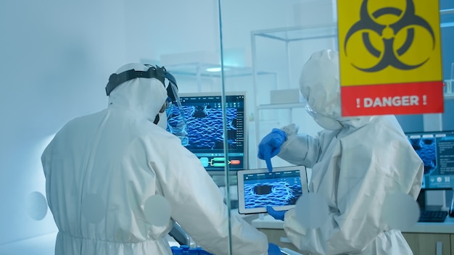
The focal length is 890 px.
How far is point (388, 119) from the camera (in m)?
2.602
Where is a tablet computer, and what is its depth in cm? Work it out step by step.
Position in the image: (270, 188)
Opposite edges: (238, 195), (307, 180)
Size in the image = √((307 - 238)² + (195 - 180)²) = 71 px
Physical size ≈ 24.4 cm
Depth = focal length · physical size / size in the image = 890 · 24.4 / 71 = 305.9 cm
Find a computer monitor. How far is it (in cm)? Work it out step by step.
Position in the image: (213, 130)
Opposite edges: (204, 93), (232, 174)
Size in the image = √((232 - 204)² + (174 - 93)²) = 86 px
Physical size ≈ 37.2 cm
Depth = focal length · physical size / size in the image = 890 · 37.2 / 86 = 385.0 cm
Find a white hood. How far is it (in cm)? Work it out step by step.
Position in the image: (326, 88)
Opposite edges: (310, 56), (346, 126)
Size in the image = √((346 - 310)² + (126 - 56)²) = 79 px
Physical size ≈ 24.2 cm
Depth = focal length · physical size / size in the image = 890 · 24.2 / 79 = 272.6 cm
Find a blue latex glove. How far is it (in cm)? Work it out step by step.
Position in the image: (271, 146)
Opposite edges: (266, 166), (279, 129)
Size in the image = √((279 - 266)² + (166 - 129)²) = 39 px
Physical size ≈ 13.7 cm
Depth = focal length · physical size / size in the image = 890 · 13.7 / 39 = 312.6 cm
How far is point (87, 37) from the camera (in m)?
4.429
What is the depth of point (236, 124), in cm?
365.0
